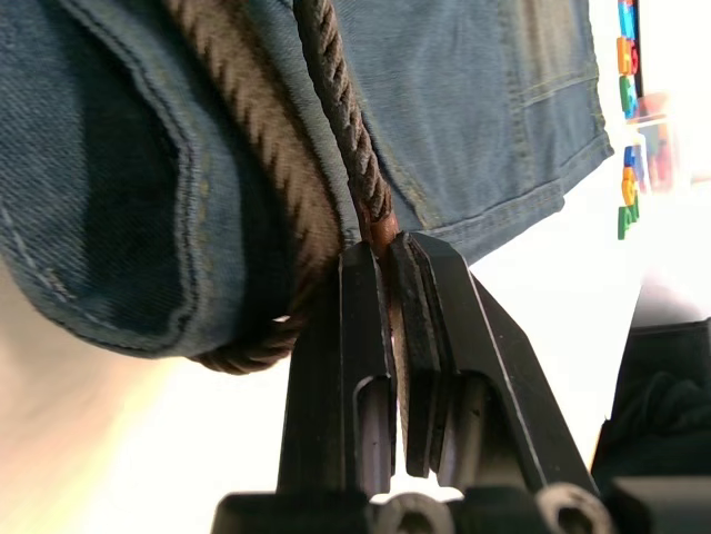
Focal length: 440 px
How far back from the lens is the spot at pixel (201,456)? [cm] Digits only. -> 12.8
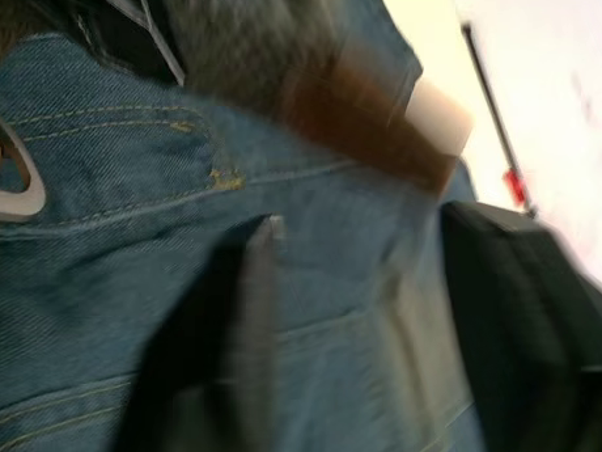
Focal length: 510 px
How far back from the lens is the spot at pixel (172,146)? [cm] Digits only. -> 19.6
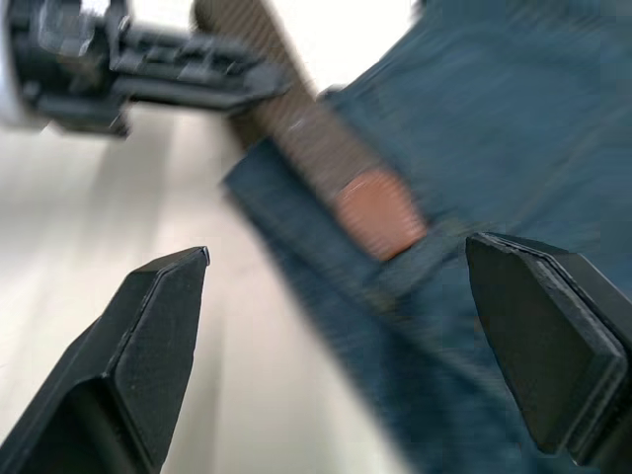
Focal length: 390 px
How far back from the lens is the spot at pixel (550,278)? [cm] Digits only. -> 6.8
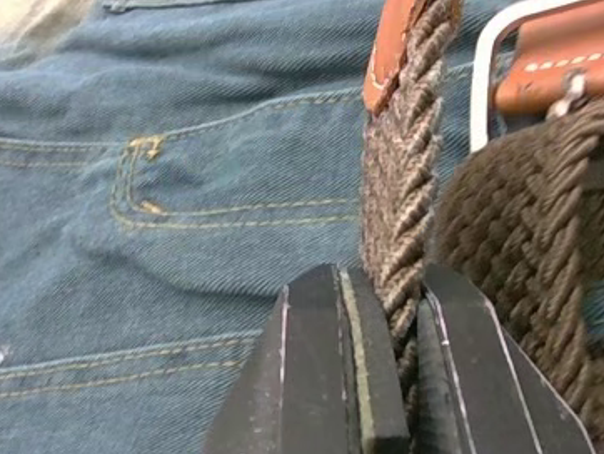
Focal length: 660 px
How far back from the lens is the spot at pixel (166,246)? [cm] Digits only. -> 19.6
